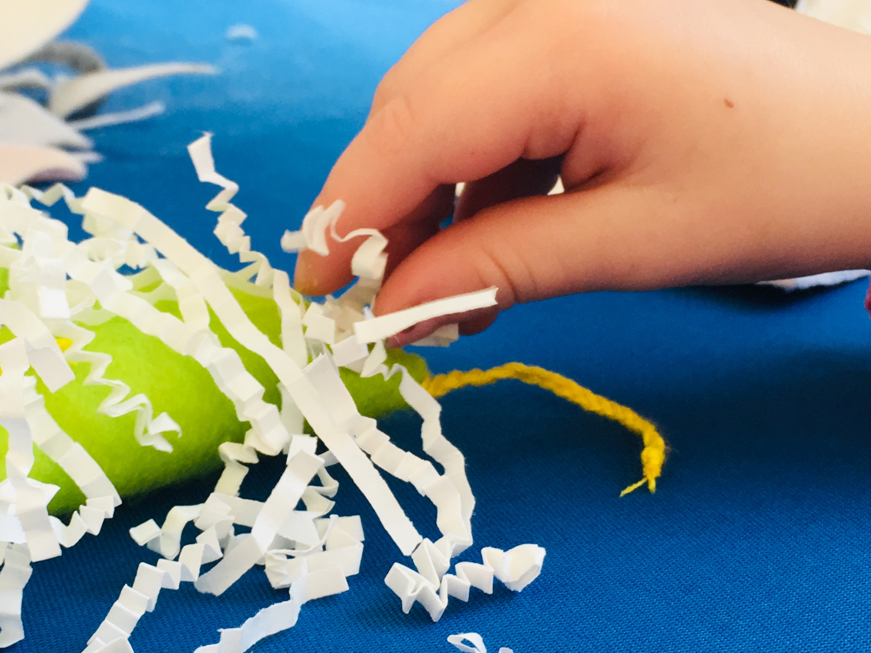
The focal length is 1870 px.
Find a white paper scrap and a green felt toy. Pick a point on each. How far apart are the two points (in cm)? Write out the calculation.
White paper scrap: pixel (424, 314), depth ≈ 31.5 cm
Green felt toy: pixel (83, 395), depth ≈ 31.1 cm
Difference in the image plane ≈ 5.8 cm
Depth difference = 31.5 − 31.1 = 0.4 cm
Distance = √(difference in the image plane² + depth difference²) = √(5.8² + 0.4²) = 5.8 cm
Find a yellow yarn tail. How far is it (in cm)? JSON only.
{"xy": [571, 395], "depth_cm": 34.7}
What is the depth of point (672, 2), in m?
0.307
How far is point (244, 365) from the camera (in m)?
0.326
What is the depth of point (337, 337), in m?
0.330
